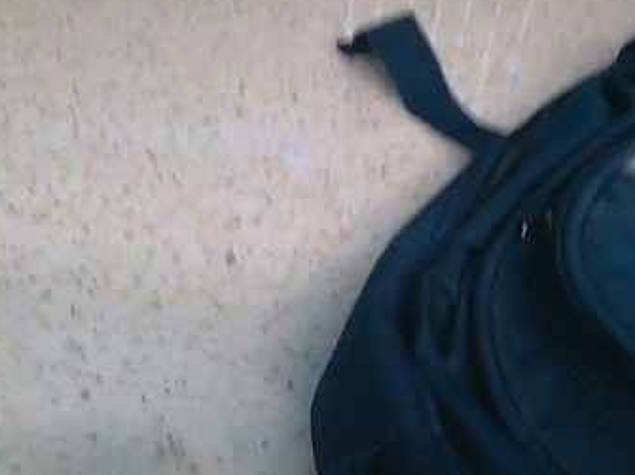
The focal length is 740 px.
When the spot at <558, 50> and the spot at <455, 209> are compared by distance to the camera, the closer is the spot at <455, 209>.
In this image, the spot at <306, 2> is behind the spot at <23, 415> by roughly 200 millimetres.
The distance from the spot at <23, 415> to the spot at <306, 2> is 279 millimetres.
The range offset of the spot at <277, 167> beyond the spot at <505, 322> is 117 millimetres.
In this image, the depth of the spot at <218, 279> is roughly 250 millimetres.
